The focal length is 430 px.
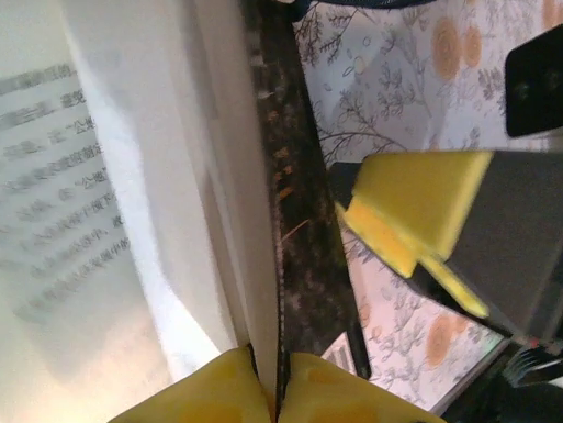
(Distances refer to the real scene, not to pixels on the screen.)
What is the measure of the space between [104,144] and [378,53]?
0.157 m

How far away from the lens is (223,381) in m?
0.076

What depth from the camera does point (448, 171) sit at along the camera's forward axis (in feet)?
0.413

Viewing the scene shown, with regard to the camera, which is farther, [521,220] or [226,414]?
[521,220]

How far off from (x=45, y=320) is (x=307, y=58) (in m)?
0.145

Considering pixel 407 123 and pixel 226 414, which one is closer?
pixel 226 414

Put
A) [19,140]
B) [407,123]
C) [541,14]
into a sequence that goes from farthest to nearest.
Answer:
1. [541,14]
2. [407,123]
3. [19,140]

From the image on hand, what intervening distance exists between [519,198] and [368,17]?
137 mm

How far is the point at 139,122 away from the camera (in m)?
0.123

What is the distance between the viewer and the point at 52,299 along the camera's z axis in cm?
12.3

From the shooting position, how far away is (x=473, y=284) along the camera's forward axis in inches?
4.83

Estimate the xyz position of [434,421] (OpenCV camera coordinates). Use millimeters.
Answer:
(23, 32, 64)

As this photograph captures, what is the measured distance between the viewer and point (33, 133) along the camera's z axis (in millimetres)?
116

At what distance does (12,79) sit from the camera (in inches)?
4.38

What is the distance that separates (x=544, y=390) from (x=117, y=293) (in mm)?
382

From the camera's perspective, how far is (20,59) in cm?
11.2

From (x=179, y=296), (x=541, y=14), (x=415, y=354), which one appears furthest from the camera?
(x=541, y=14)

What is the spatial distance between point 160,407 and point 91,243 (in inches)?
3.03

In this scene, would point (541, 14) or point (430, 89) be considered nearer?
point (430, 89)

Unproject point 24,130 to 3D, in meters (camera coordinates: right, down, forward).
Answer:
(-0.070, -0.022, 0.114)

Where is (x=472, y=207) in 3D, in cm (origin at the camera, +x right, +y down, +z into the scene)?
(5.4, -0.1, 12.2)

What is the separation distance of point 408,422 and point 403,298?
21.7 cm

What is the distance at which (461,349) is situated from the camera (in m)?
0.348
